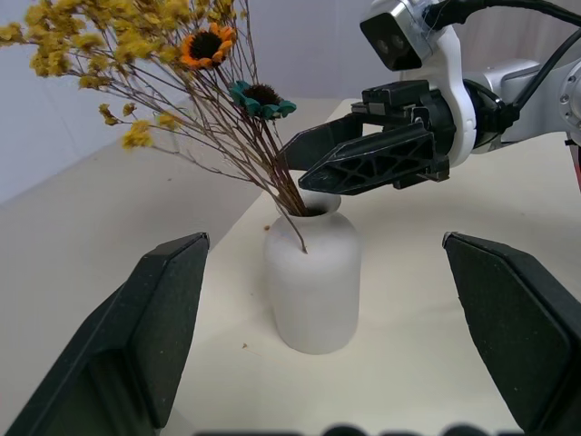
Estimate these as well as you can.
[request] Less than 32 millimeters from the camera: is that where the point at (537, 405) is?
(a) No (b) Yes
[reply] a
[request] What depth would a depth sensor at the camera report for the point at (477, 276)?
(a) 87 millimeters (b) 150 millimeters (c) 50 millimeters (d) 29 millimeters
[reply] a
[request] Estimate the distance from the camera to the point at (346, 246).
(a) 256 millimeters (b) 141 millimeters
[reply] a
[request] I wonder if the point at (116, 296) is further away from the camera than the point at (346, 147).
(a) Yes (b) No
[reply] b
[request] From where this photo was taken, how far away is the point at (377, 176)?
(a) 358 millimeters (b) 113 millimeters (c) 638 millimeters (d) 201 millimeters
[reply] d
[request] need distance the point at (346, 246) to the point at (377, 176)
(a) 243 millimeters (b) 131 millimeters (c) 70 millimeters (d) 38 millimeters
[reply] c
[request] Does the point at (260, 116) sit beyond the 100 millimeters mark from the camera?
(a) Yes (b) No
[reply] a
